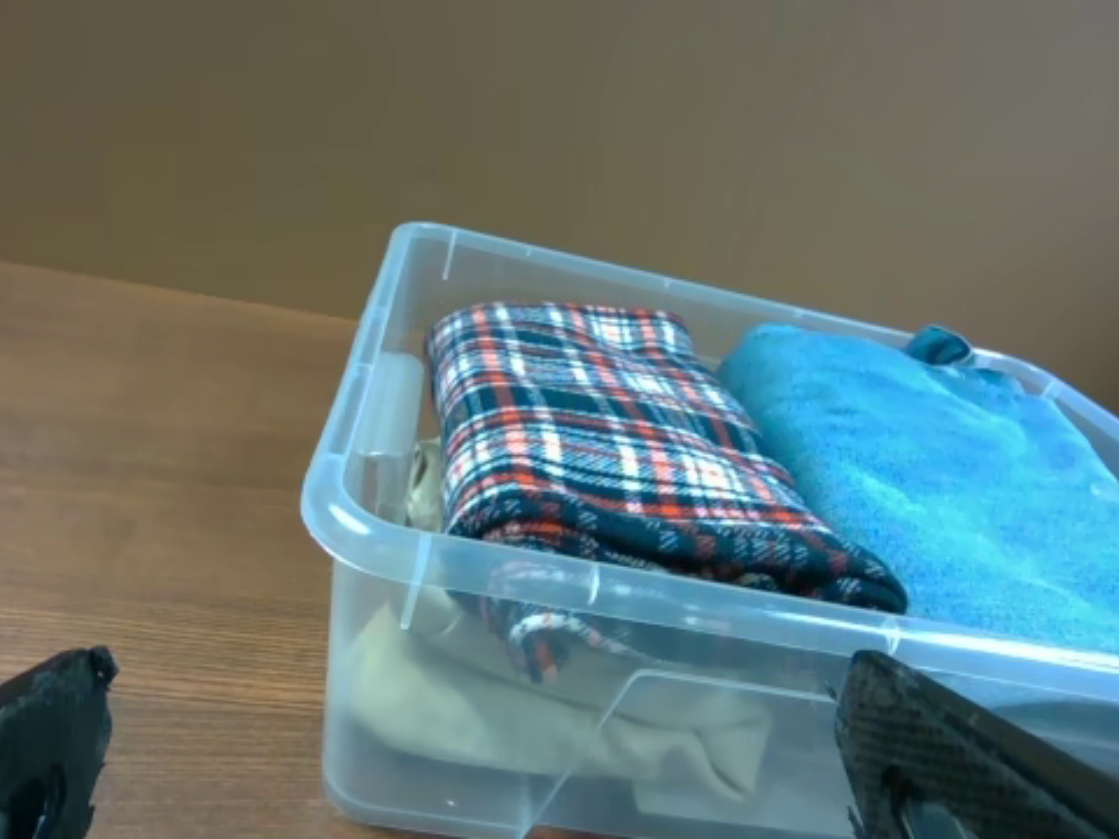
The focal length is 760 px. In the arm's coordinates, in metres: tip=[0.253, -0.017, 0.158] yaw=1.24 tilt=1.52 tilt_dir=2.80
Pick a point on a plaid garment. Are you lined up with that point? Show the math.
Plaid garment: pixel (609, 469)
Where the gripper would land if lowered vertically: below the image
Gap right in the image ≈ 0.058 m
Gap up in the image ≈ 0.149 m
Image right, in the arm's axes = (cos(yaw), sin(yaw)) = (cos(1.24), sin(1.24)) = (0.325, 0.946)
Image up, in the arm's axes = (-sin(yaw), cos(yaw)) = (-0.946, 0.325)
Move = gap right × image right + gap up × image up = 0.058 × (0.325, 0.946) + 0.149 × (-0.946, 0.325) = (-0.122, 0.103) m
Target = tip + move = (0.253, -0.017) + (-0.122, 0.103) = (0.131, 0.086) m
Distance to move = √((-0.122)² + 0.103²) = 0.160 m
Lined up (within 0.02 m)? 0.160 ≥ 0.02, so no
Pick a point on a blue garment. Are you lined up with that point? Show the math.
Blue garment: pixel (940, 464)
Where the gripper would land if lowered vertically: below the image
Gap right in the image ≈ 0.215 m
Gap up in the image ≈ 0.207 m
Image right, in the arm's axes = (cos(yaw), sin(yaw)) = (cos(1.24), sin(1.24)) = (0.325, 0.946)
Image up, in the arm's axes = (-sin(yaw), cos(yaw)) = (-0.946, 0.325)
Move = gap right × image right + gap up × image up = 0.215 × (0.325, 0.946) + 0.207 × (-0.946, 0.325) = (-0.126, 0.271) m
Target = tip + move = (0.253, -0.017) + (-0.126, 0.271) = (0.127, 0.254) m
Distance to move = √((-0.126)² + 0.271²) = 0.299 m
Lined up (within 0.02 m)? 0.299 ≥ 0.02, so no
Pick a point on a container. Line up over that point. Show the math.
Container: pixel (460, 760)
Where the gripper would land if lowered vertically: below the image
Gap right in the image ≈ 0.027 m
Gap up in the image ≈ 0.095 m
Image right, in the arm's axes = (cos(yaw), sin(yaw)) = (cos(1.24), sin(1.24)) = (0.325, 0.946)
Image up, in the arm's axes = (-sin(yaw), cos(yaw)) = (-0.946, 0.325)
Move = gap right × image right + gap up × image up = 0.027 × (0.325, 0.946) + 0.095 × (-0.946, 0.325) = (-0.081, 0.056) m
Target = tip + move = (0.253, -0.017) + (-0.081, 0.056) = (0.172, 0.039) m
Distance to move = √((-0.081)² + 0.056²) = 0.098 m
Lined up before the move (within 0.02 m)? 0.098 ≥ 0.02, so no
